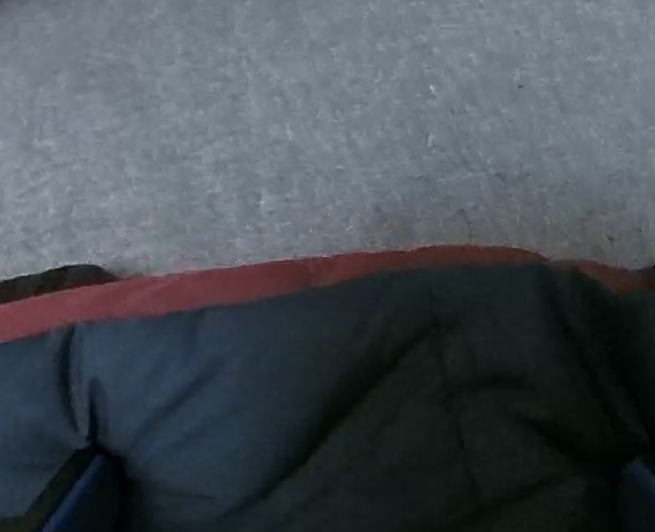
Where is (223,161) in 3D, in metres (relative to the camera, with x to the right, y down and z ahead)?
(-0.034, -0.034, 0.187)

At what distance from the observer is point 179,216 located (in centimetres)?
18.3

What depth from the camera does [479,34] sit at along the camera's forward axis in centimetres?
17.9

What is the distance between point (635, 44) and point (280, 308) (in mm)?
140

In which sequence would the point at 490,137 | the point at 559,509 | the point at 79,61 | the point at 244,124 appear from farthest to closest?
the point at 79,61 → the point at 244,124 → the point at 490,137 → the point at 559,509

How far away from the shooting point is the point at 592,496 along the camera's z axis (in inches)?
4.17

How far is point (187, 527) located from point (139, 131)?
0.143m

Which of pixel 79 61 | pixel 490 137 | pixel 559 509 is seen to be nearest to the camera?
pixel 559 509

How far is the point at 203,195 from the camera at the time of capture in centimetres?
18.4

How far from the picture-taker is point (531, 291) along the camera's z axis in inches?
4.58

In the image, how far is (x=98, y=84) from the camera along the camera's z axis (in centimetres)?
22.8

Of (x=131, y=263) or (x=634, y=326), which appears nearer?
(x=634, y=326)

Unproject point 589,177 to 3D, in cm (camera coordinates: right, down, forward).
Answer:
(7.1, -2.4, 14.8)

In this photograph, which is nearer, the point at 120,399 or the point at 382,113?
the point at 120,399

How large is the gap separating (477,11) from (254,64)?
0.263ft

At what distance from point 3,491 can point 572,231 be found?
0.532 feet

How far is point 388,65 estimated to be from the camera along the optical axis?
0.603ft

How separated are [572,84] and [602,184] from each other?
0.036m

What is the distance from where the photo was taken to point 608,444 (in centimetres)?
11.0

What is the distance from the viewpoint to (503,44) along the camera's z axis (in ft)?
0.574

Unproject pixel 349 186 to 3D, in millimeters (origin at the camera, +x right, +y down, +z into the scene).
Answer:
(6, -23, 169)

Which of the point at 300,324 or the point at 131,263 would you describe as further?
the point at 131,263

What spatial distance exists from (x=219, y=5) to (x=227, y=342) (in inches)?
6.49
